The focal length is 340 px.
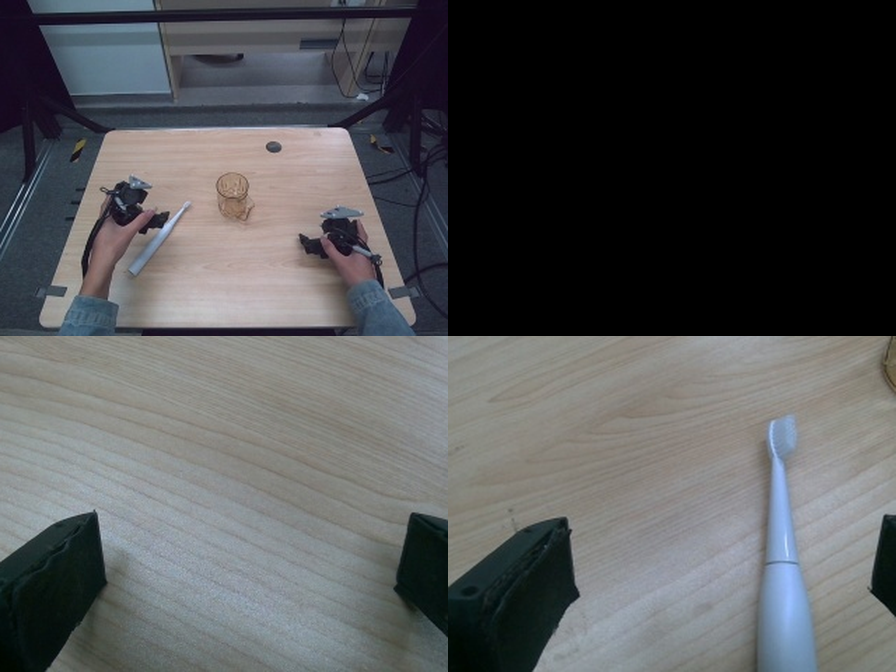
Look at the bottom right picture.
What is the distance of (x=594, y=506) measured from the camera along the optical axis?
19.5cm

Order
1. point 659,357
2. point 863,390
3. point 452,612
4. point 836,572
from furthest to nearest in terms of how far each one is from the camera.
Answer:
point 659,357
point 863,390
point 836,572
point 452,612

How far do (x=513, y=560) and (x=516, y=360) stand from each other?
21.5 centimetres

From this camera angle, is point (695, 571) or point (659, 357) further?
point (659, 357)

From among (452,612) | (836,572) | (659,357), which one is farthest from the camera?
(659,357)

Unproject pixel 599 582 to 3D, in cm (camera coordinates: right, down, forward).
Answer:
(-3.7, 4.1, 17.8)

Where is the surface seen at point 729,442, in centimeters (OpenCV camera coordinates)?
(3.4, -3.6, 20.3)

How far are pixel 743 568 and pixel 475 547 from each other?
145 millimetres

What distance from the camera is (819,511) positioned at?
0.182 m

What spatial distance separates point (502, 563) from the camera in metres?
0.071

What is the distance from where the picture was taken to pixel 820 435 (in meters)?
0.200

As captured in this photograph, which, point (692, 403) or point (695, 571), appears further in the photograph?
point (692, 403)

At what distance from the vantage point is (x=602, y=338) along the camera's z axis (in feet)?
0.797

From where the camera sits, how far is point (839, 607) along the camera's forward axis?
0.534ft

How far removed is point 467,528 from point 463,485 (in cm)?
2.8

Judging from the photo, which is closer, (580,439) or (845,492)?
(845,492)

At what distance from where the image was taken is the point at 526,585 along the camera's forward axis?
0.071 meters

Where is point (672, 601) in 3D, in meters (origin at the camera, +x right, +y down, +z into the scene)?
(0.000, 0.049, 0.171)

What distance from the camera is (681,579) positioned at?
0.575 feet

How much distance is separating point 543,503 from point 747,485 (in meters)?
0.116

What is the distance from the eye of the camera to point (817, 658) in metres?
0.155

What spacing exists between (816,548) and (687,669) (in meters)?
0.088
